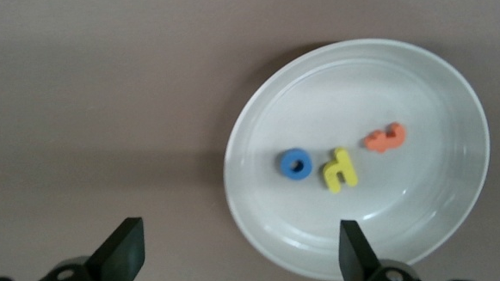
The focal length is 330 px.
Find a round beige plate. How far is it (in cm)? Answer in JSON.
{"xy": [436, 234], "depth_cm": 27.3}
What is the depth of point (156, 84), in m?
0.249
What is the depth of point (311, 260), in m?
0.283
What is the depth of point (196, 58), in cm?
24.4
